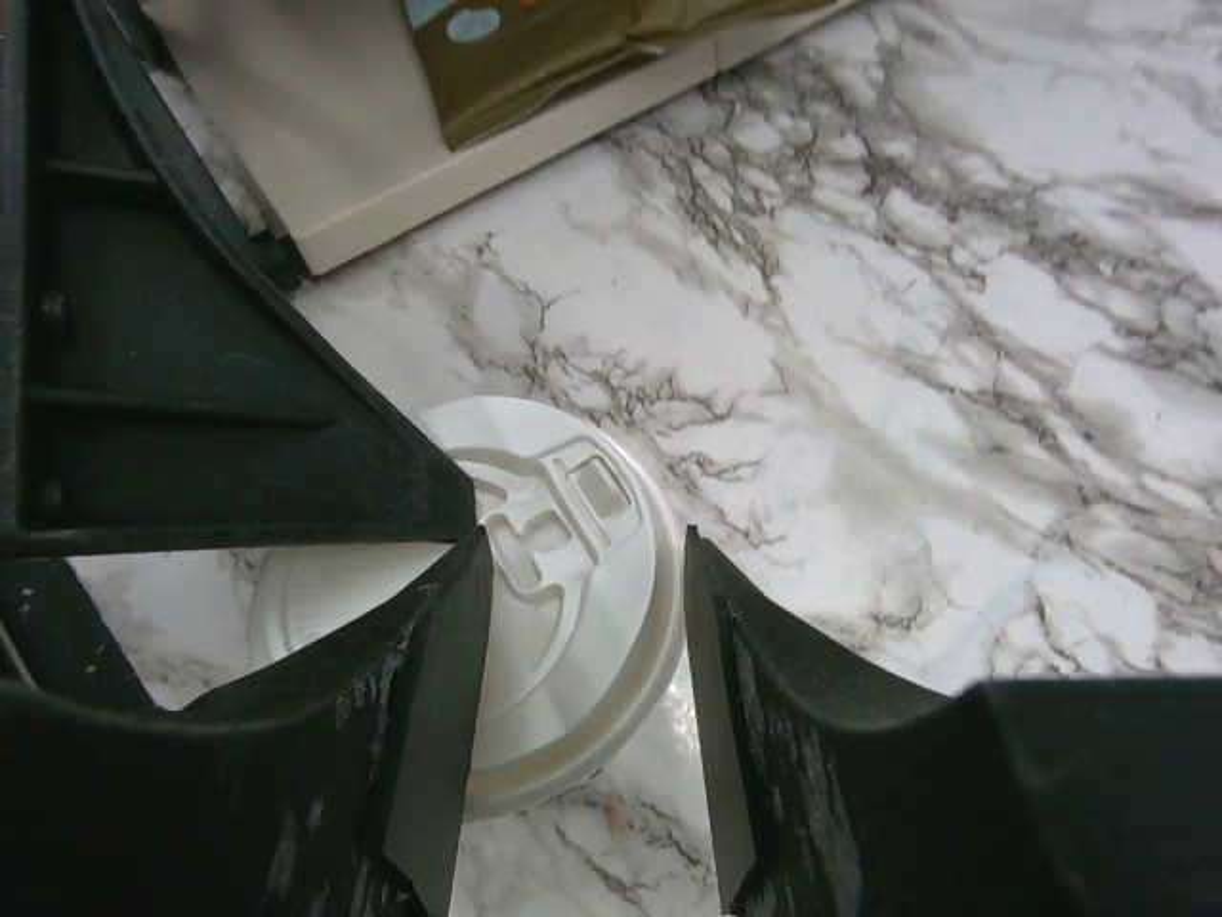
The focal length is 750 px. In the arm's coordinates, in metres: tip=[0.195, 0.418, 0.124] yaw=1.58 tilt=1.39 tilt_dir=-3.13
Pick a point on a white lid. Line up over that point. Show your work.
White lid: at (583, 533)
Spot straight below the gripper: (585, 561)
Offset right in the picture ≈ -0.001 m
Offset up in the picture ≈ 0.005 m
Picture right, in the arm's axes = (cos(yaw), sin(yaw)) = (cos(1.58), sin(1.58)) = (-0.009, 1.000)
Picture up, in the arm's axes = (-sin(yaw), cos(yaw)) = (-1.000, -0.009)
Move = offset right × picture right + offset up × picture up = -0.001 × (-0.009, 1.000) + 0.005 × (-1.000, -0.009) = (-0.005, -0.001) m
Target = tip + move = (0.195, 0.418) + (-0.005, -0.001) = (0.190, 0.417) m
Length of the move = √((-0.005)² + (-0.001)²) = 0.005 m
Already lined up (within 0.02 m)? 0.005 < 0.02, so yes
